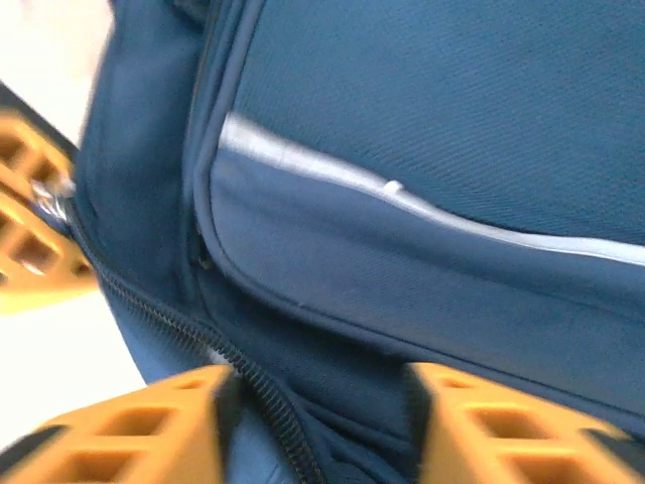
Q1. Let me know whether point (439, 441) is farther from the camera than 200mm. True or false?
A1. false

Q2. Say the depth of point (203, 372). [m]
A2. 0.084m

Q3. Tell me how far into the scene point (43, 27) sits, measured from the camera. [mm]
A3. 260mm

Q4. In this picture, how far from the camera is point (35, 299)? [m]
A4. 0.124m

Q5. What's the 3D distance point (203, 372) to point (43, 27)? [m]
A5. 0.289m

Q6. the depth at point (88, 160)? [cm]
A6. 13.1cm

